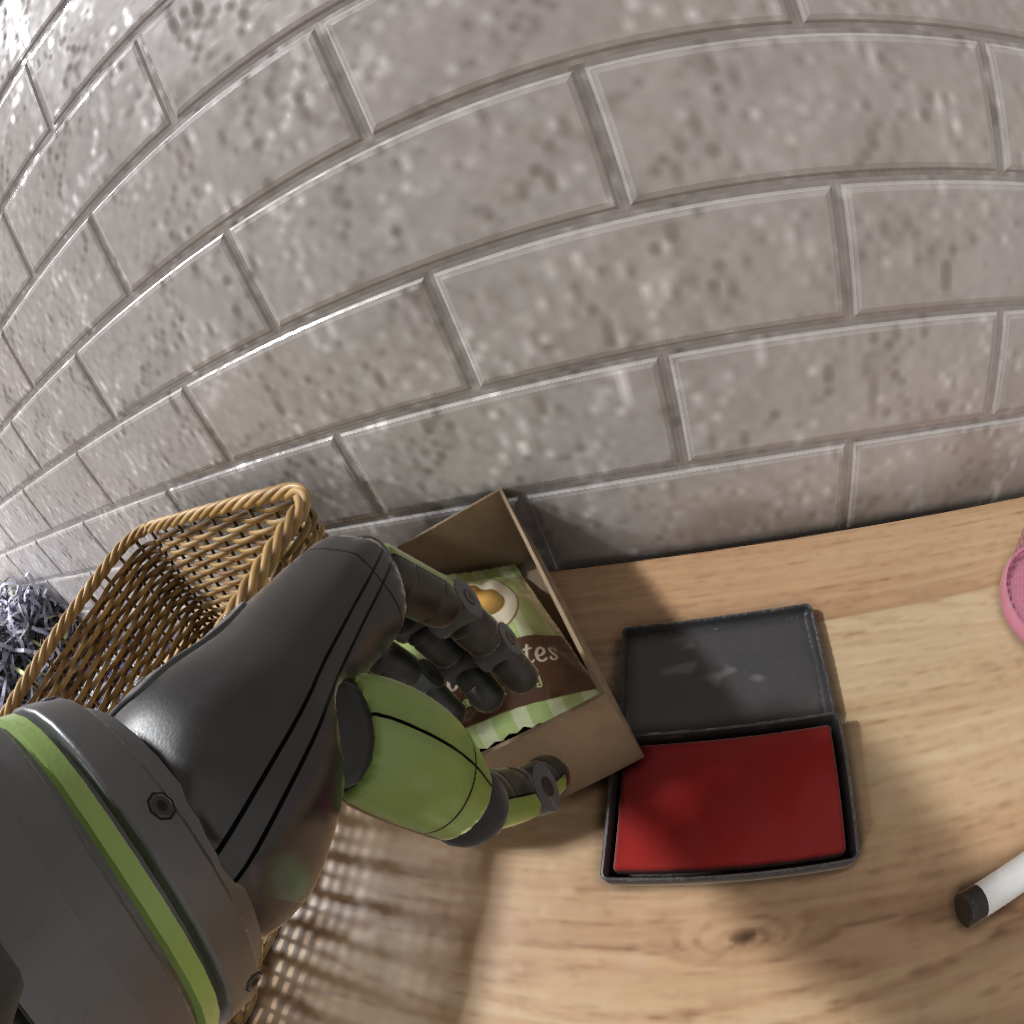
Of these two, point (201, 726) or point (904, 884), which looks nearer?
point (201, 726)

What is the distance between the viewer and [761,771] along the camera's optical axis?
0.19 m

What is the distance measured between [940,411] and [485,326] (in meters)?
0.27

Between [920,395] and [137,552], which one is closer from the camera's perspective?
[920,395]

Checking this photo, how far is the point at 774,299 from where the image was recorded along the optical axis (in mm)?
219

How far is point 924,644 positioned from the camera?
0.693ft

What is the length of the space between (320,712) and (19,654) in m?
0.90

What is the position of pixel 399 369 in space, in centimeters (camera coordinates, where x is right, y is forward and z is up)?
(-6.3, 28.3, 8.0)

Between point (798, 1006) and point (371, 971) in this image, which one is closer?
point (798, 1006)

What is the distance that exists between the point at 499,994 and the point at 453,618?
0.18 m

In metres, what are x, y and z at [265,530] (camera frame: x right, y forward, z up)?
(-0.169, 0.332, -0.013)

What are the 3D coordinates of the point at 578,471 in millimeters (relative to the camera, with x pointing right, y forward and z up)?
(40, 309, 24)

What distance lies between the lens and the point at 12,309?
28.4cm

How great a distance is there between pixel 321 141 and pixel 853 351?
0.29 metres

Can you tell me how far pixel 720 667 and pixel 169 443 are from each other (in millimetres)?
418

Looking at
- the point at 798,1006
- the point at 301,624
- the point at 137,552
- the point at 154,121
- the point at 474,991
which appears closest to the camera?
the point at 301,624

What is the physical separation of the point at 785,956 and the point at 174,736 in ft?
0.75

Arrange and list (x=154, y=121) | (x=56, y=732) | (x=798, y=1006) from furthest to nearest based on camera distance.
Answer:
(x=154, y=121), (x=798, y=1006), (x=56, y=732)

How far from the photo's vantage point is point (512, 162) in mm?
200

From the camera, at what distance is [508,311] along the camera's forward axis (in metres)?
0.25

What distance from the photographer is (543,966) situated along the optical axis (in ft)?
0.55

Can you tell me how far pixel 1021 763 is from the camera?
140mm

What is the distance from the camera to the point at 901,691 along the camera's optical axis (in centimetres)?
20.0
